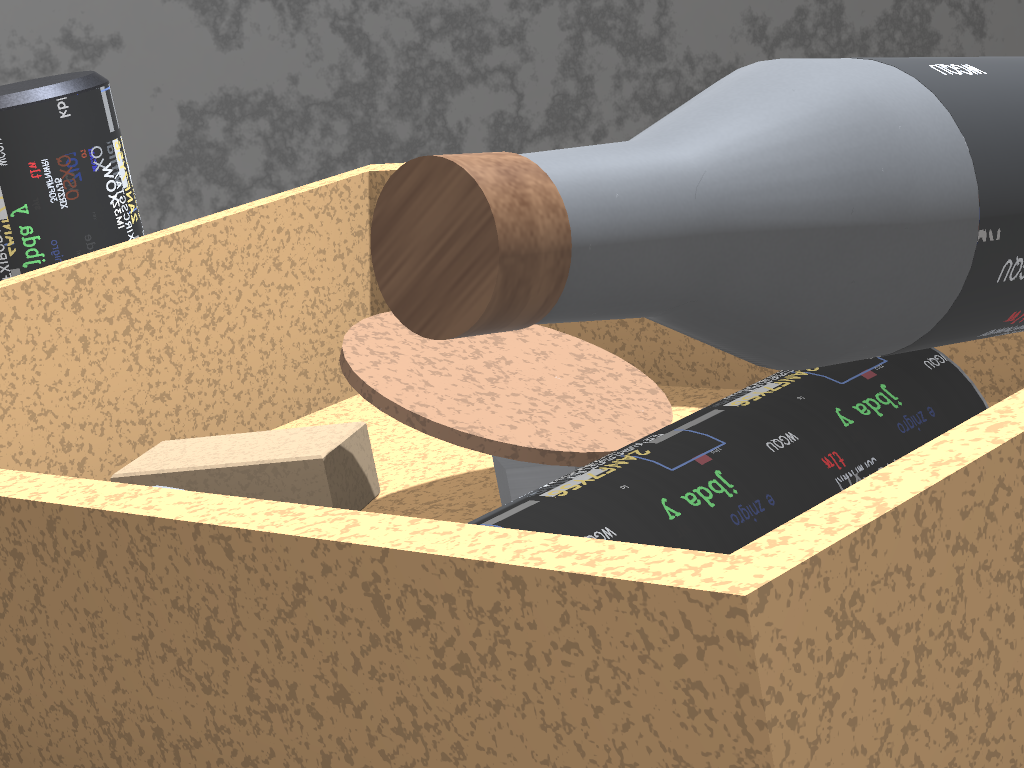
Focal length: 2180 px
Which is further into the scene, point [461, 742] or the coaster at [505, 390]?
coaster at [505, 390]

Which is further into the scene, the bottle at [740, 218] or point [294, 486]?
point [294, 486]

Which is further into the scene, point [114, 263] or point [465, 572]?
point [114, 263]

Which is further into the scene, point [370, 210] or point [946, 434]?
point [370, 210]

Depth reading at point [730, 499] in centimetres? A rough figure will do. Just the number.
41

